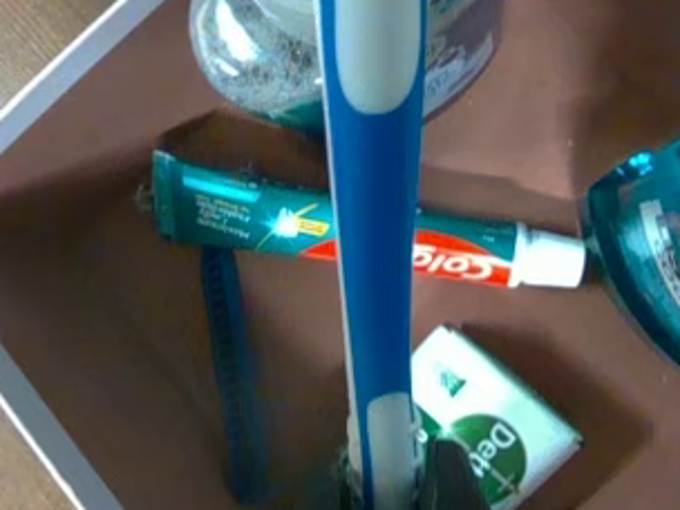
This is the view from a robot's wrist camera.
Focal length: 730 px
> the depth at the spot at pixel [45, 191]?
23.0 cm
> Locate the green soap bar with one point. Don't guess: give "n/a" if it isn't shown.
[517, 421]
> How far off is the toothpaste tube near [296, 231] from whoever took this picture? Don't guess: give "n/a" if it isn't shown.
24.3 cm
